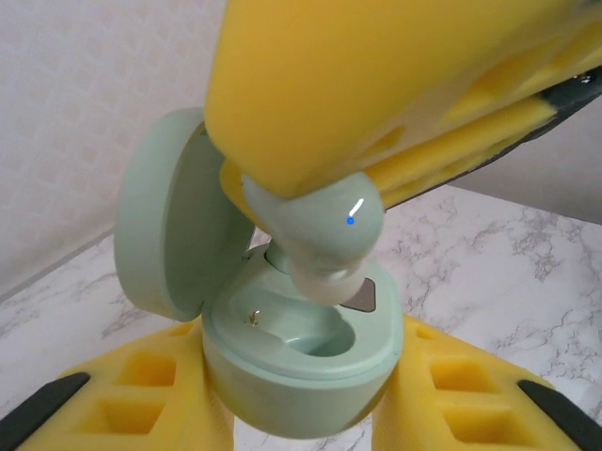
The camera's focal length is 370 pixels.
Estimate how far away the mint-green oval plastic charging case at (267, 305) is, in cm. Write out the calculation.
Physical size ≈ 5.5 cm
Opposite edges: (124, 179), (377, 401)
Apparent size = √((377 - 124)² + (401 - 179)²) = 337 px
Distance from the camera = focal length × physical size / apparent size = 370 × 5.5 / 337 = 6.0 cm
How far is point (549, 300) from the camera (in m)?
0.47
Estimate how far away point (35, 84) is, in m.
0.47
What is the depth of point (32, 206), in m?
0.52
